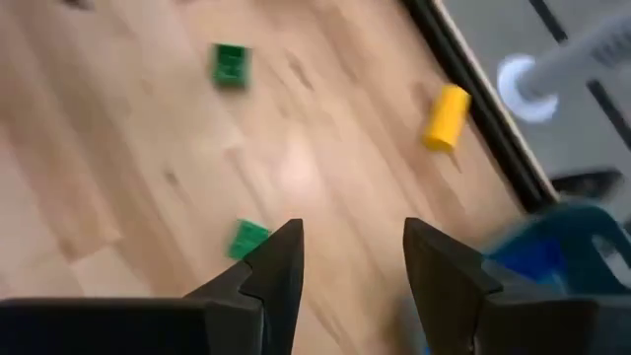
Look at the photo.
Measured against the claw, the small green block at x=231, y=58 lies left.
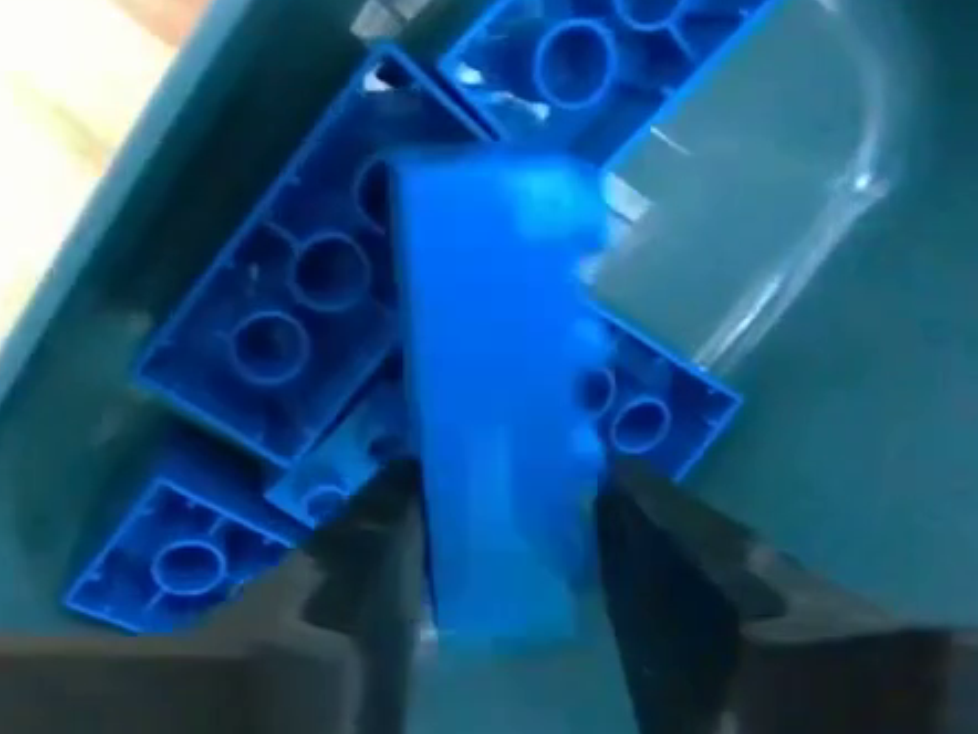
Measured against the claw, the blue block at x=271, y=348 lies left.
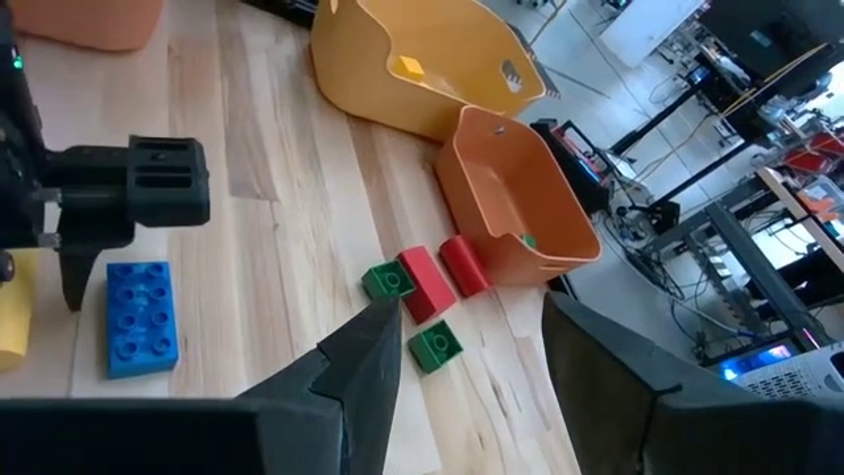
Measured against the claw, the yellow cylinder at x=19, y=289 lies left.
